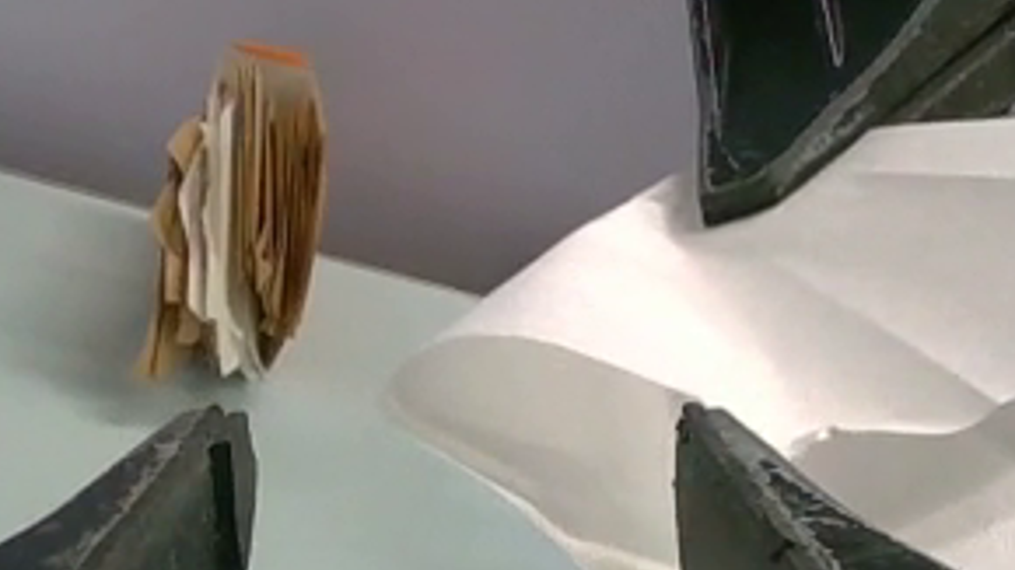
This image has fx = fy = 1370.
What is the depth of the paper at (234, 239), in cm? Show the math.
Actual size ~ 18.4 cm
Opposite edges: (222, 375), (253, 44)
Apparent size = sqrt((253 - 222)**2 + (375 - 44)**2) = 332 px
Depth = focal length * actual size / apparent size = 1370 * 18.4 / 332 = 75.9 cm
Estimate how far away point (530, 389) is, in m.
0.183
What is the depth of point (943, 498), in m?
0.174
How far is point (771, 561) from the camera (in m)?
0.105
